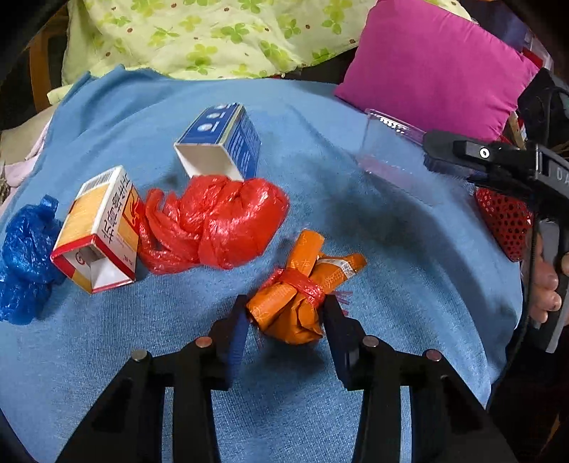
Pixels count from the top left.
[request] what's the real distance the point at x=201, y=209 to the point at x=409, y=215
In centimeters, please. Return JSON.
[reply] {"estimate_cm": 18.5}
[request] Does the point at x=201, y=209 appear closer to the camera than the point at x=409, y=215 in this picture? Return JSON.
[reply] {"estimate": true}
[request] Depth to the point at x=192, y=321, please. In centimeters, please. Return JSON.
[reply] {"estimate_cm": 11.5}
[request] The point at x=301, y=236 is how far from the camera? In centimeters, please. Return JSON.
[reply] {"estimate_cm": 13.2}
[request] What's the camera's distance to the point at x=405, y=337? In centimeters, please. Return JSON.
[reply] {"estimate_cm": 11.9}
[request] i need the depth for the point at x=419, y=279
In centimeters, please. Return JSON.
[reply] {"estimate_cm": 14.5}
